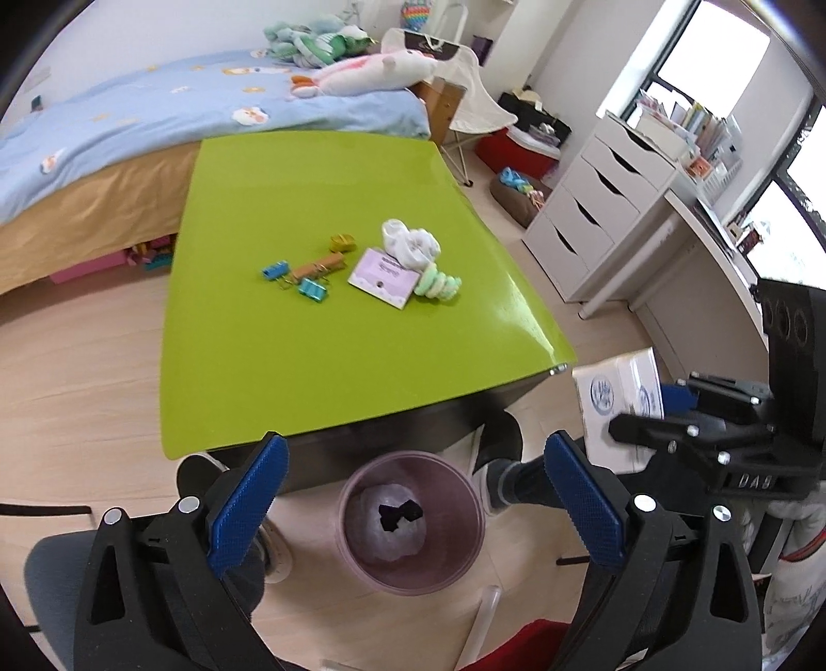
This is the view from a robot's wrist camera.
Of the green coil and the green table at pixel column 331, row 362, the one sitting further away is the green coil.
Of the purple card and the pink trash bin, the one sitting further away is the pink trash bin.
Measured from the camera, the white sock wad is 13 inches away.
